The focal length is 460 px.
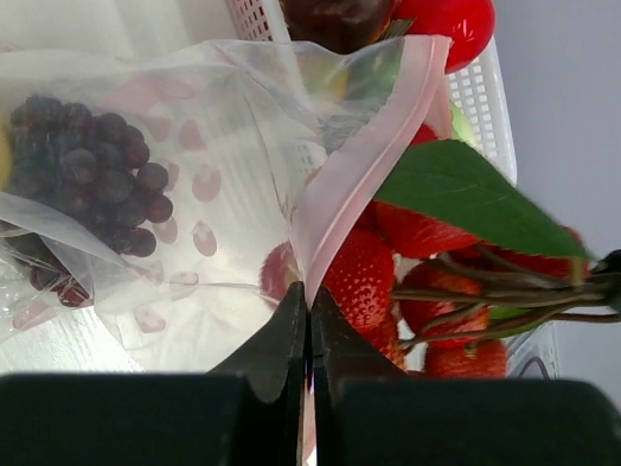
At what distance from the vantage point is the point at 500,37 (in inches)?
26.98

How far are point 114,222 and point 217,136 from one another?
0.099m

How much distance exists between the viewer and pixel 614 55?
590mm

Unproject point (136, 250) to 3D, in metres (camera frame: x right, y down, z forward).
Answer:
(-0.131, 0.013, 0.349)

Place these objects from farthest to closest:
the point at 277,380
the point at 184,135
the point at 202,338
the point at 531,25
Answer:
the point at 531,25, the point at 202,338, the point at 184,135, the point at 277,380

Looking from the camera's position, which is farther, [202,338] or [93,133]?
[202,338]

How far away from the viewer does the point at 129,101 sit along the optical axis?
13.76 inches

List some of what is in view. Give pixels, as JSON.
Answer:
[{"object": "pinkish zipper strip", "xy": [376, 158]}]

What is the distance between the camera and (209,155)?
1.196 ft

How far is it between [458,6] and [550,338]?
664mm

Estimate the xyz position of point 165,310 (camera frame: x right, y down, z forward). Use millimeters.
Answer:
(-118, 63, 377)

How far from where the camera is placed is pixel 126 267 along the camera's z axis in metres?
0.349

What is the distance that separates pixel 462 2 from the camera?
1.212 ft

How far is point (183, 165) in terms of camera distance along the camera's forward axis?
362 millimetres

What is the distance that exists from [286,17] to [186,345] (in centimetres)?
26.7

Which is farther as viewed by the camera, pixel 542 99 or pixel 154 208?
pixel 542 99

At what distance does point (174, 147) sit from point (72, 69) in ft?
0.283

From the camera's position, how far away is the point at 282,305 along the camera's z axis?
12.0 cm
